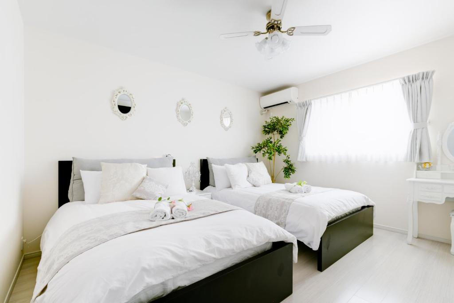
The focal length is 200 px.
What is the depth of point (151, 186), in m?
2.166
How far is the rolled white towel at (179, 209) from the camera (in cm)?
150.8
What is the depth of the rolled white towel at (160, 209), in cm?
143.9
